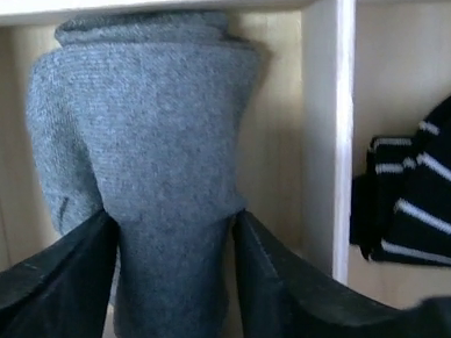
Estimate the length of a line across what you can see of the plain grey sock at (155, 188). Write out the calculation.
Actual size ≈ 6.0 cm
Opposite edges: (39, 175), (242, 199)
Size in the image = √((242 − 39)² + (199 − 175)²) = 204 px
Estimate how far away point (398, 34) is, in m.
0.136
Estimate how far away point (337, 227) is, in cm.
10.9
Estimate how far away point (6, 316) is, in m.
0.066
